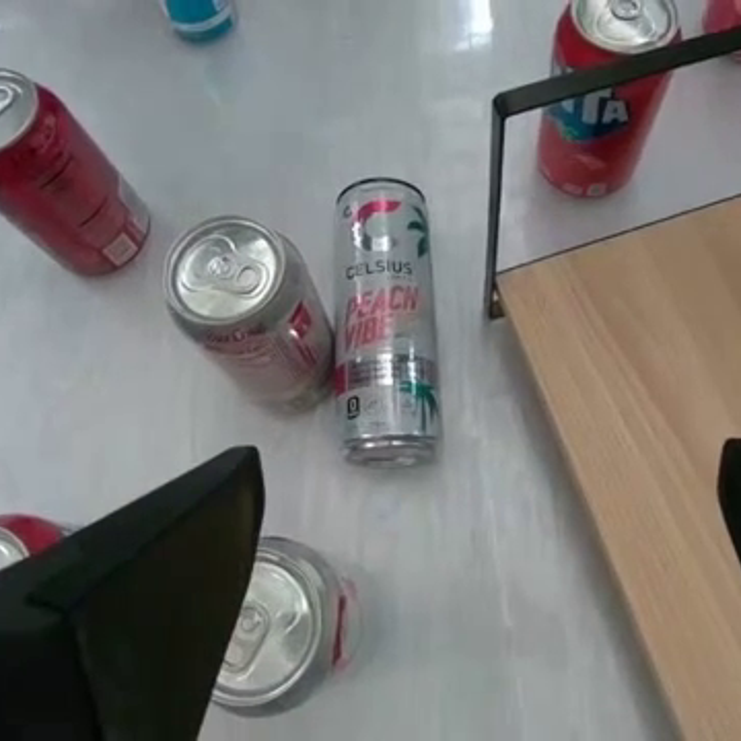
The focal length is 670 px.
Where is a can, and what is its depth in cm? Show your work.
Position in the image: (19, 153)
Endpoints: (1, 212), (84, 129)
Apparent size = sqrt((84 - 1)^2 + (212 - 129)^2) = 117 px
Real size ≈ 6.2 cm
Distance = focal length * real size / apparent size = 670 * 6.2 / 117 = 35.5 cm
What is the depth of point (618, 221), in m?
0.437
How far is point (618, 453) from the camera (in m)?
0.343
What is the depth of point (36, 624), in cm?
5.3
